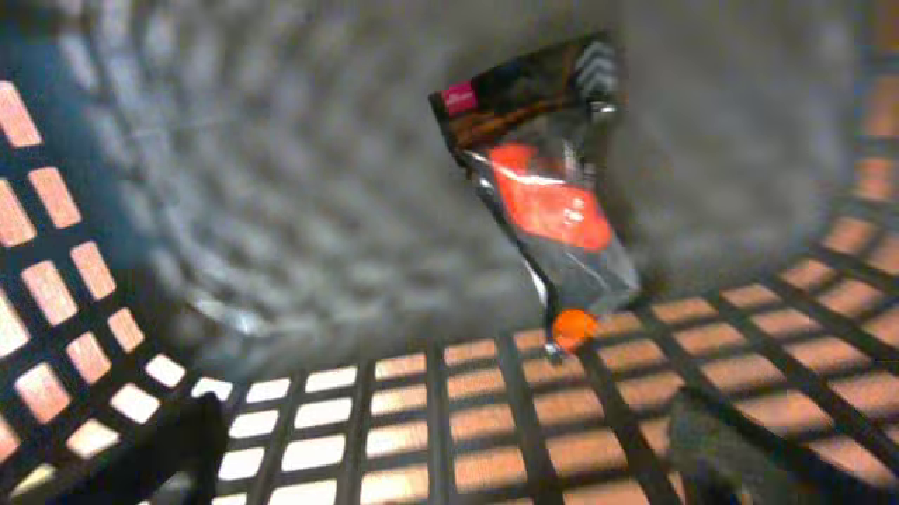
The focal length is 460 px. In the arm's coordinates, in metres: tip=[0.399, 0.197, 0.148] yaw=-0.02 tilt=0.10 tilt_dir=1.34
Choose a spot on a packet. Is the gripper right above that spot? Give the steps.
Packet: pixel (520, 114)
Spot straight below the gripper: (444, 221)
Error right in the image ≈ 0.033 m
Error up in the image ≈ 0.053 m
Image right, in the arm's axes = (cos(yaw), sin(yaw)) = (cos(-0.02), sin(-0.02)) = (1.000, -0.020)
Image up, in the arm's axes = (-sin(yaw), cos(yaw)) = (0.020, 1.000)
Move = error right · image right + error up · image up = 0.033 · (1.000, -0.020) + 0.053 · (0.020, 1.000) = (0.034, 0.052) m
New position = tip + move = (0.399, 0.197) + (0.034, 0.052) = (0.433, 0.249) m
Length of the move = √(0.034² + 0.052²) = 0.062 m
Lined up (within 0.02 m)? 0.062 ≥ 0.02, so no
